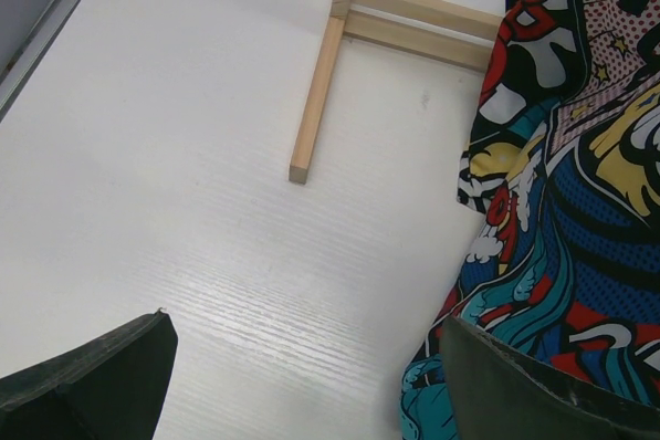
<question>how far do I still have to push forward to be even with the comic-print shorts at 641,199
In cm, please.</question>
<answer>Approximately 4 cm.</answer>
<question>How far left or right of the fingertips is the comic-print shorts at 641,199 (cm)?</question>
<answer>Right: 11 cm.</answer>
